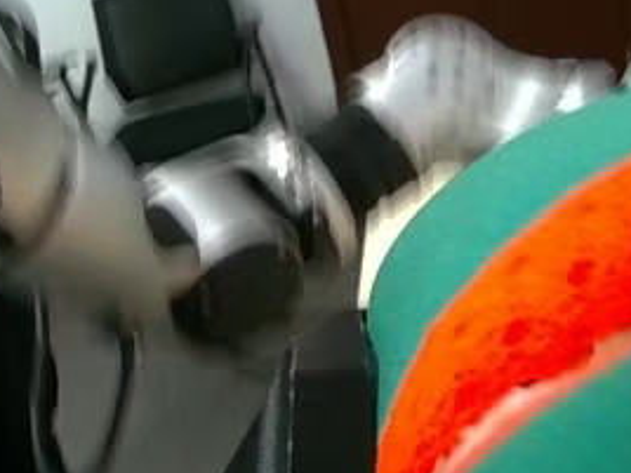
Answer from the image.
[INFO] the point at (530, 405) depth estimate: 6.0 centimetres
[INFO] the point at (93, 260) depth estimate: 34.8 centimetres
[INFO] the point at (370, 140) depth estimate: 40.7 centimetres
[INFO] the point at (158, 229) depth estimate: 36.2 centimetres
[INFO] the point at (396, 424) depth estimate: 6.7 centimetres
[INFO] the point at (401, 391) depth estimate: 6.8 centimetres
